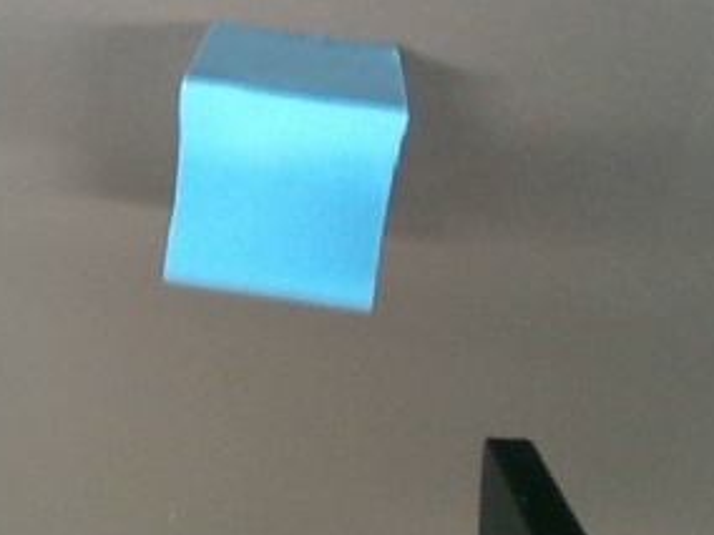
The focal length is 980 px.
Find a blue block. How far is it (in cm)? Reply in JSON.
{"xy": [290, 169], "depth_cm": 26.1}
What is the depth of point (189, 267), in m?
0.272
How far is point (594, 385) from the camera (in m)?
0.347
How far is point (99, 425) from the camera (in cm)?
36.4
